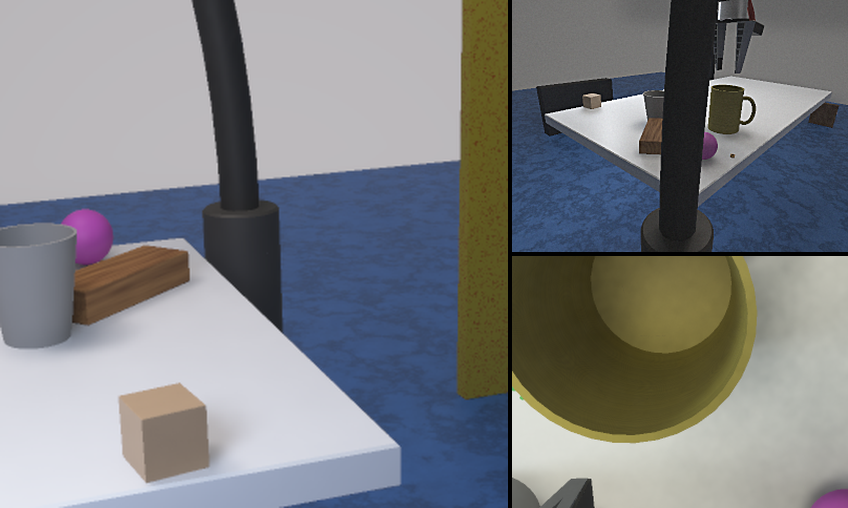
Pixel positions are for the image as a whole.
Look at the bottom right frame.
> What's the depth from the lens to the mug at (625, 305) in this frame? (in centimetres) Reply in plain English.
I'd estimate 24.2 centimetres.
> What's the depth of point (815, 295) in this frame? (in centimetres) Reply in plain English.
I'd estimate 23.6 centimetres.
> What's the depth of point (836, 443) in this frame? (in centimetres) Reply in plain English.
I'd estimate 26.5 centimetres.
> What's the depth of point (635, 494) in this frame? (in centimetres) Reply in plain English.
I'd estimate 28.6 centimetres.
